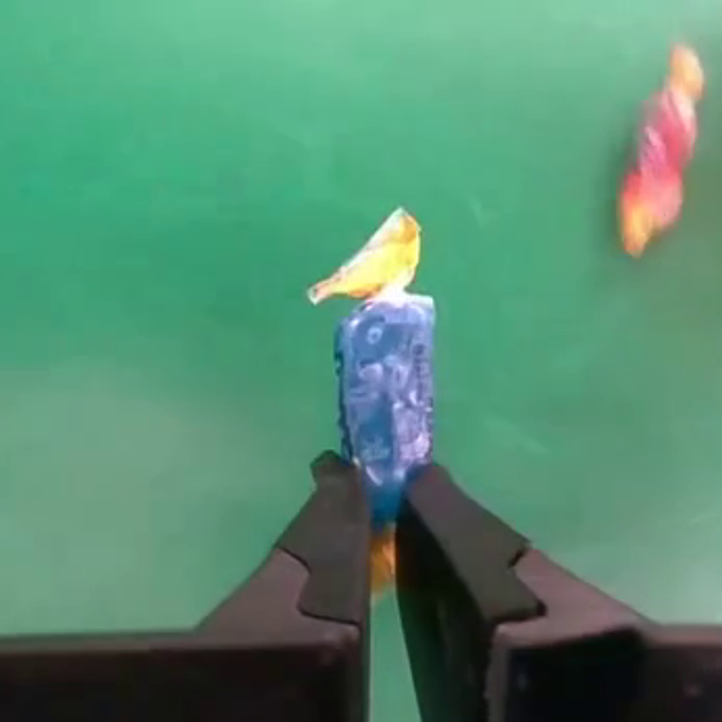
After swapping the reddish candy at <658, 152> with the blue-wrapped candy at <383, 385>, is the blue-wrapped candy at <383, 385> on the right or left side of the reddish candy at <658, 152>, as seen by the camera?
right
To move the reddish candy at <658, 152> toward the middle of the image, do I slide it right or left?
left
For the blue-wrapped candy at <383, 385> and the reddish candy at <658, 152> to be equally far from the camera by moving only the blue-wrapped candy at <383, 385>, should the blue-wrapped candy at <383, 385> go toward the camera or away from the camera?
away from the camera
